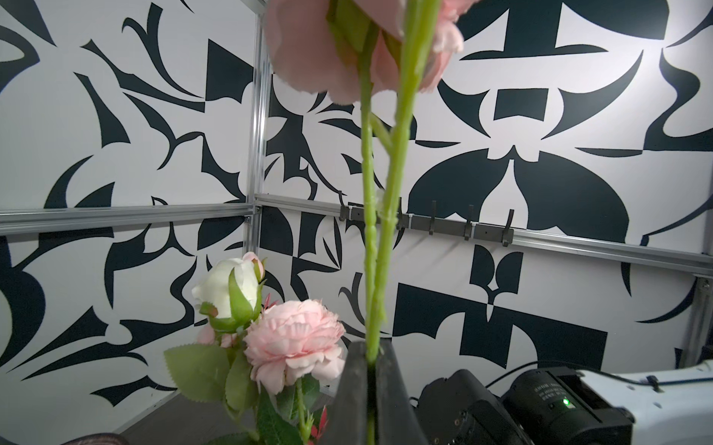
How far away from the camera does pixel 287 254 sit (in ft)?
2.625

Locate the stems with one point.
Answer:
[368, 247]

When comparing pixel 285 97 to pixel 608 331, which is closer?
pixel 608 331

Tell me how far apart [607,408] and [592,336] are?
1.260 ft

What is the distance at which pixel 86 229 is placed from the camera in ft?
1.593

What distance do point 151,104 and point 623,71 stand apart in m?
0.920

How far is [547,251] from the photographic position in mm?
517

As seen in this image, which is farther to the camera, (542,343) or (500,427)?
(542,343)

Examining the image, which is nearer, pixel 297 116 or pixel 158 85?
pixel 158 85

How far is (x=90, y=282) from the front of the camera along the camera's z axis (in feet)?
1.646

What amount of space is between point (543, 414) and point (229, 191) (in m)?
0.783

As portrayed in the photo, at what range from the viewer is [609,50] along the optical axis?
44.0 centimetres

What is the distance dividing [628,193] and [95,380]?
3.538 ft

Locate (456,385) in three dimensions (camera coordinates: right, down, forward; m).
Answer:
(0.092, 0.138, 0.231)

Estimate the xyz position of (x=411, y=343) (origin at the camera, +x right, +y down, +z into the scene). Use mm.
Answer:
(141, 288, 648)

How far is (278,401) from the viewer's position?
0.180 metres

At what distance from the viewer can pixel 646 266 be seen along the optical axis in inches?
17.85

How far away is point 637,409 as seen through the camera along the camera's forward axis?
225mm
